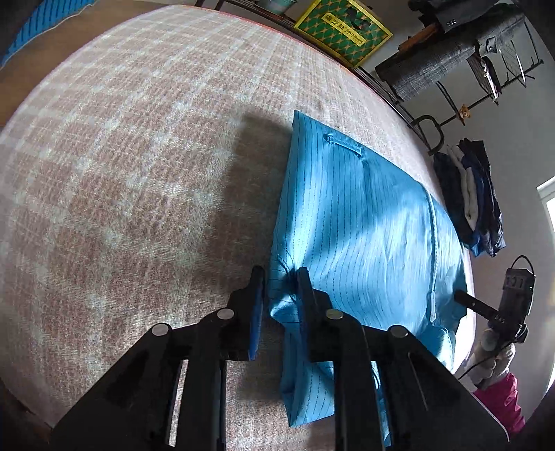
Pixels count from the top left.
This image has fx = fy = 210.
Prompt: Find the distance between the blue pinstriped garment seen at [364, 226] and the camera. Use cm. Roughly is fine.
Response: 15

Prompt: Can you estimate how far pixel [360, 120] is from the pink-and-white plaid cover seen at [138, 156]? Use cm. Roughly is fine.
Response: 30

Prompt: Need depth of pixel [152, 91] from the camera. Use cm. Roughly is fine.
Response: 14

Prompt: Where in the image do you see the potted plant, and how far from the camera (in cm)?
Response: Not in the image.

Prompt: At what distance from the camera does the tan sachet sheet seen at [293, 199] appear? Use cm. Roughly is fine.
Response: No tan sachet sheet in view.

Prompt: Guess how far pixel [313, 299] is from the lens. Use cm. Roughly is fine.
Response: 9

